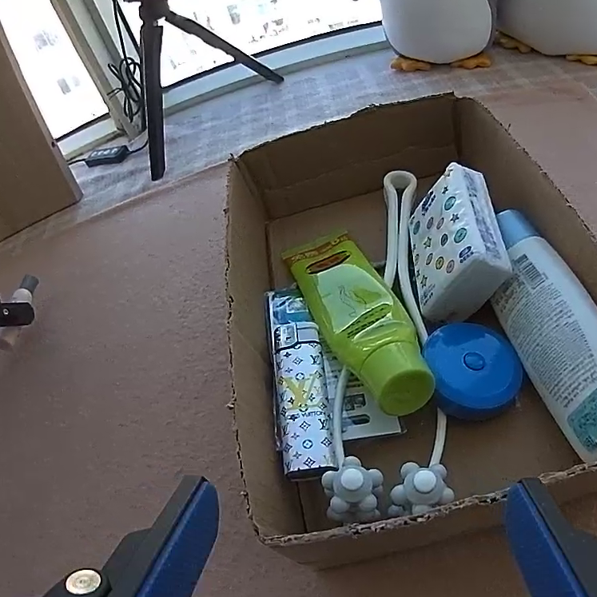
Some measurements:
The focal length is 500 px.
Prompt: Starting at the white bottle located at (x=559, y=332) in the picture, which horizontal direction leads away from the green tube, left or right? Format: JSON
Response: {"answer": "right"}

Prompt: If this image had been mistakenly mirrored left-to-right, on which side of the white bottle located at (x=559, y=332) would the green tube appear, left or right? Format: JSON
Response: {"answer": "right"}

